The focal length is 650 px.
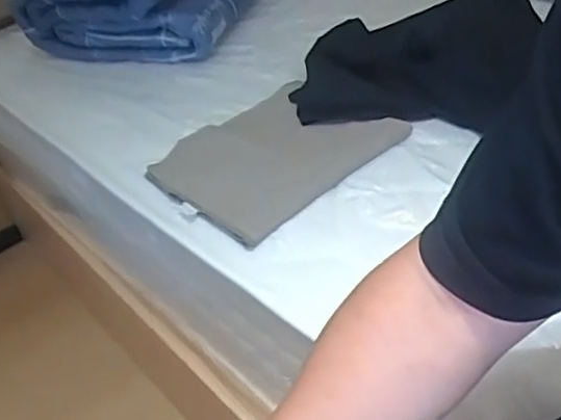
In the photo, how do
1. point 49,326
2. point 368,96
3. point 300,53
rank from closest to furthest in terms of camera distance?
point 368,96, point 300,53, point 49,326

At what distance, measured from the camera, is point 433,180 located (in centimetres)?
77.7

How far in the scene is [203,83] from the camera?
3.546ft

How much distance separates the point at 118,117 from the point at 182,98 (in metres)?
0.107

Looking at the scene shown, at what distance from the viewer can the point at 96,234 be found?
3.394ft

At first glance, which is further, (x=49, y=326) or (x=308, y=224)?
(x=49, y=326)

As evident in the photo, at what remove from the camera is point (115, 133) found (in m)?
0.959

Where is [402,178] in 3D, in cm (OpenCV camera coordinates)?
(15.1, -3.9, 79.7)

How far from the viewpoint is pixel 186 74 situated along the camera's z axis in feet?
3.605

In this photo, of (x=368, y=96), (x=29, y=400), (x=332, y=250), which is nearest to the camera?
(x=332, y=250)

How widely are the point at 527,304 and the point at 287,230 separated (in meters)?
0.441

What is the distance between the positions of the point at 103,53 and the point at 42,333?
2.291 ft

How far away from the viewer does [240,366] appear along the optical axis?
0.852 metres

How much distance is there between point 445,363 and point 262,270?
0.360m

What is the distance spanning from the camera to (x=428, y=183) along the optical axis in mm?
775

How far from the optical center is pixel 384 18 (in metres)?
1.114

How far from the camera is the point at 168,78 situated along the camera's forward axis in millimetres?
1092

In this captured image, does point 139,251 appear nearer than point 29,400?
Yes

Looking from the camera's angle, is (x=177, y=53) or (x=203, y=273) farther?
(x=177, y=53)

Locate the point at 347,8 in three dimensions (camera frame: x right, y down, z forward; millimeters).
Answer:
(137, -414, 1330)

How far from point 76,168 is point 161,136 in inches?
5.14

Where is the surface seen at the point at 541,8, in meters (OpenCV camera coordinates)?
(0.450, -0.347, 1.095)

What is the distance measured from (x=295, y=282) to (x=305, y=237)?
0.070m
